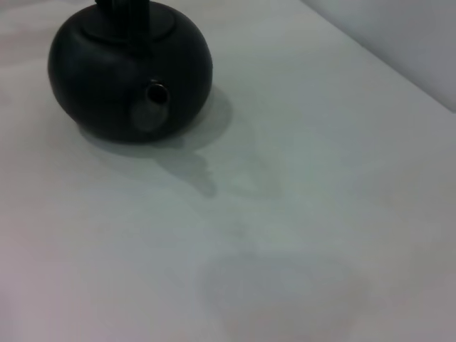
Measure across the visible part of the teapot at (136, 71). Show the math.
Physical size: about 12.4 cm
Endpoints: (48, 71), (211, 71)
Size in the image = 211 - 48 = 163 px
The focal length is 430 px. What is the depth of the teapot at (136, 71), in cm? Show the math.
Depth = focal length * physical size / size in the image = 430 * 12.4 / 163 = 32.7 cm
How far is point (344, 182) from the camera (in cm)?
33.9
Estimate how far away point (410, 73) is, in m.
0.447
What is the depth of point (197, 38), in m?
0.336
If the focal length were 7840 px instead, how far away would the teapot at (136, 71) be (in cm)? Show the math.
Depth = focal length * physical size / size in the image = 7840 * 12.4 / 163 = 596.4 cm
